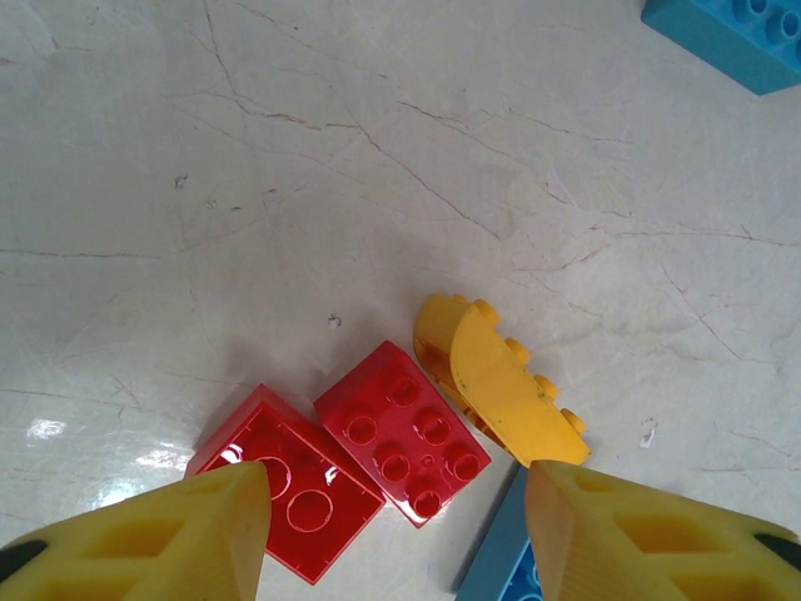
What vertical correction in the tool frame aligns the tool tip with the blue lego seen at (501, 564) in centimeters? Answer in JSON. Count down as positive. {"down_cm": 7.7}
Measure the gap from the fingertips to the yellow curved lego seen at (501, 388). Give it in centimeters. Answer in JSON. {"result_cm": 5.6}
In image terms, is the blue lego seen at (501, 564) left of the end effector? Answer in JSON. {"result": false}
